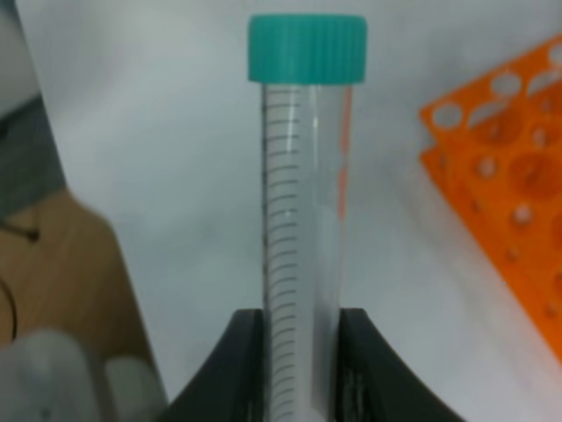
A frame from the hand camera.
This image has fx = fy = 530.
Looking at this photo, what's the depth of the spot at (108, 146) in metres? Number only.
0.41
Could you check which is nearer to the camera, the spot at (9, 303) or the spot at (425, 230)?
spot at (425, 230)
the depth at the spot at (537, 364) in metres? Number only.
0.29
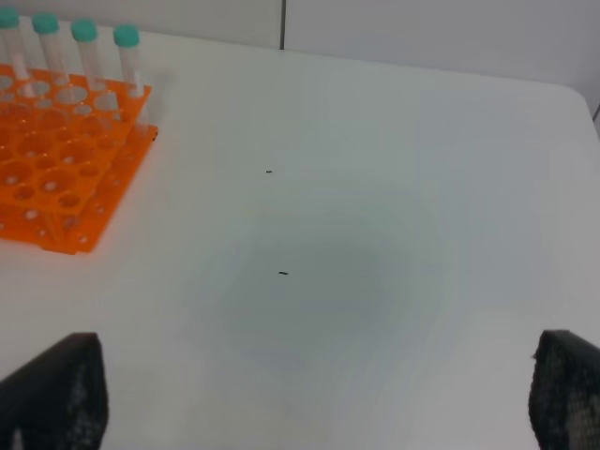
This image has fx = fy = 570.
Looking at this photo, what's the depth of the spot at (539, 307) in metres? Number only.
0.47
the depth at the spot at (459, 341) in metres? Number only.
0.44
